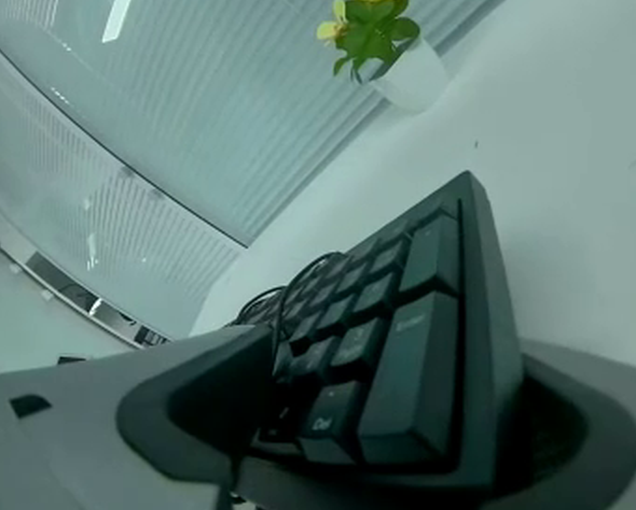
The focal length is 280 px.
The photo places the spot at (200,292) at a depth of 94.1 cm.
The z-distance from the camera to the spot at (558,303) is 8.4 cm.
Of the spot at (504,90) and the spot at (387,107), nearest the camera position is the spot at (504,90).
Checking the spot at (178,19) against the spot at (553,98), the one with less depth is the spot at (553,98).
Measured point to point, the spot at (387,107) and the spot at (553,98) are 25.3 cm apart.
The camera is separated from the spot at (179,30) by 37.0 cm.
